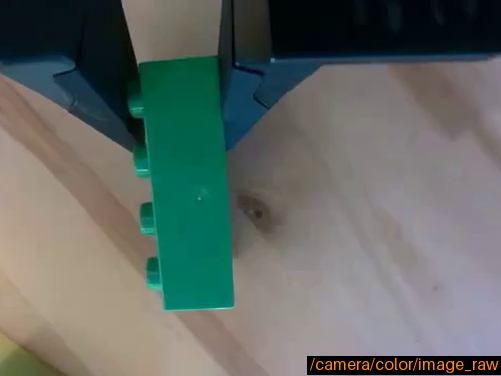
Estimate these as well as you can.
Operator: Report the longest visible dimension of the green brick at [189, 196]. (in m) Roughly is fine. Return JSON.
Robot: {"answer_m": 0.06}
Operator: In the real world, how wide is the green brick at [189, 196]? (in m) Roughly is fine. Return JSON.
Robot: {"answer_m": 0.02}
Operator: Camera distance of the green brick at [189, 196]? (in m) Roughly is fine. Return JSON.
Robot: {"answer_m": 0.09}
